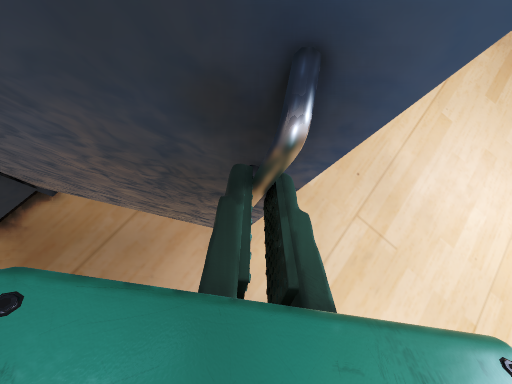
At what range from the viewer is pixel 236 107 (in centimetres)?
12.0

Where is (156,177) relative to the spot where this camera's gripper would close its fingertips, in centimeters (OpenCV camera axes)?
(-11.8, -0.4, 13.6)

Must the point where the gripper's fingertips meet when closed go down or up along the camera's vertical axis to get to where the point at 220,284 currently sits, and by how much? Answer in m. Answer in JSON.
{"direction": "down", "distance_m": 0.037}

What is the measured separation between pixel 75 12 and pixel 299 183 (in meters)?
0.164

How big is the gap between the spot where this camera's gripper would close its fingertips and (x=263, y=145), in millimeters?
18

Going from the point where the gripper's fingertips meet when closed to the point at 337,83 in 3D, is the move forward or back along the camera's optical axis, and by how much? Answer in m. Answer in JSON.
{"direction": "back", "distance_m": 0.054}

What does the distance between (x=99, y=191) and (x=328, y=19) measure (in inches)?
20.87

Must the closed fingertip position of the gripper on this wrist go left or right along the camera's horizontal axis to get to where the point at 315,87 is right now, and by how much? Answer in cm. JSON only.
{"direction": "right", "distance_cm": 1.8}

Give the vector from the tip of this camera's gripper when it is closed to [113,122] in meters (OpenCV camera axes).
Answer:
(-0.100, -0.035, 0.020)

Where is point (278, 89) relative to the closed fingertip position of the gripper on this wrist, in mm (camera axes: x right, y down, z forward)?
(8, -31, -44)

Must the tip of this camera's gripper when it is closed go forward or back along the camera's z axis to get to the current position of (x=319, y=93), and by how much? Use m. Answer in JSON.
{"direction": "back", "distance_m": 0.047}

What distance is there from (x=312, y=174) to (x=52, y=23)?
6.18 inches

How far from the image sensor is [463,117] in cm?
110.5

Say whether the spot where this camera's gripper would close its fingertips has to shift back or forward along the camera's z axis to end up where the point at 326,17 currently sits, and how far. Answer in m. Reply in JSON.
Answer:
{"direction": "back", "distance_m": 0.076}

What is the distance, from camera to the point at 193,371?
0.118 ft

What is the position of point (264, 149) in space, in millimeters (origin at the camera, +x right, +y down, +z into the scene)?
(6, -28, 156)

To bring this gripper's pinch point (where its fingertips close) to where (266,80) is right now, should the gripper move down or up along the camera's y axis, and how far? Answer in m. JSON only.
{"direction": "up", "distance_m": 0.033}

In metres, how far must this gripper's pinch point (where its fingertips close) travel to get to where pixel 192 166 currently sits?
0.094

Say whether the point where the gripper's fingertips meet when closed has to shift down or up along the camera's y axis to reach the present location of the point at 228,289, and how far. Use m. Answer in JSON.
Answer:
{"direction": "down", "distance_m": 0.038}

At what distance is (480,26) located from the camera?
63 millimetres
